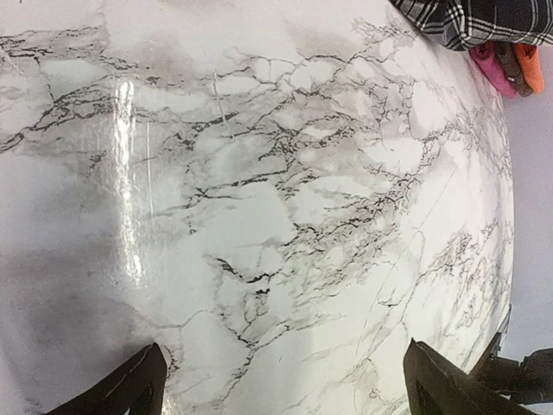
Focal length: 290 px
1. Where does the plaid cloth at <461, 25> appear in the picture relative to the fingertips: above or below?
In the picture, the plaid cloth at <461, 25> is above the fingertips.
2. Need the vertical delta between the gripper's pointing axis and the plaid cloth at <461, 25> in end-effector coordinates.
Nudge it 16.3 centimetres up.
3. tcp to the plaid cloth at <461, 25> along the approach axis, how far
Roughly 18.7 centimetres.
